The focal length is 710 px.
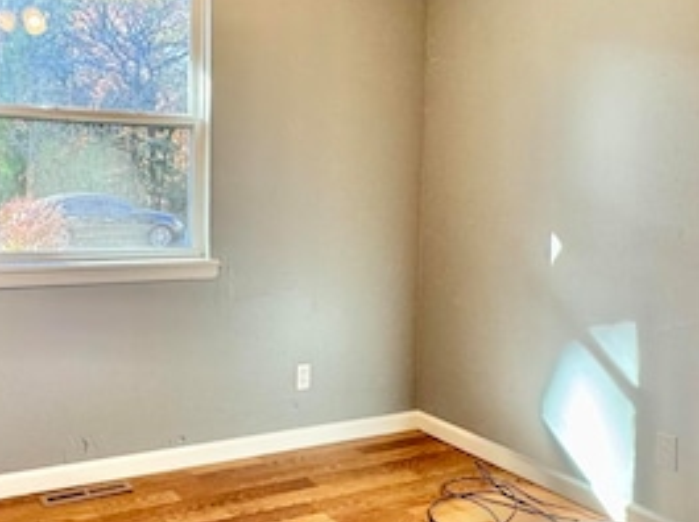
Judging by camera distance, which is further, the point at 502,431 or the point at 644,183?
the point at 502,431

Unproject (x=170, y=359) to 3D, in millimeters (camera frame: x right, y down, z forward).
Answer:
(-769, 409, 2925)

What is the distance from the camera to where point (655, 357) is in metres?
2.63

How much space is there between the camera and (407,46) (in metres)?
3.45

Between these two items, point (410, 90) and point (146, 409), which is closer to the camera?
point (146, 409)

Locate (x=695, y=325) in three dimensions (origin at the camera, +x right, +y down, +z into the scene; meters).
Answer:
(1.10, 0.20, 2.51)

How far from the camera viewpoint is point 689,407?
2.54 meters

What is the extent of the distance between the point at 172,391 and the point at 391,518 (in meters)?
1.01

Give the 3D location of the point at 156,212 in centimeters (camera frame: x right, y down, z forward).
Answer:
(-81, -21, 285)

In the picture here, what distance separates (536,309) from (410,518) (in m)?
0.98

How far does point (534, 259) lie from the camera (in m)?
3.05

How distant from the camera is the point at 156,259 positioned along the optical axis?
2820mm

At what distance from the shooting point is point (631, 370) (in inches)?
106

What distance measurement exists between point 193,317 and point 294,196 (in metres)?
0.70

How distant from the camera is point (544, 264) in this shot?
9.85 feet

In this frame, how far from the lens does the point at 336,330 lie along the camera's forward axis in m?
3.37

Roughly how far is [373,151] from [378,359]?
3.30 ft

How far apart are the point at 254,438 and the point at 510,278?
1.32m

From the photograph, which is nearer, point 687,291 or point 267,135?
point 687,291

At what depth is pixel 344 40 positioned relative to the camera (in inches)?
128

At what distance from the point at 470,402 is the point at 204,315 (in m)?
1.29
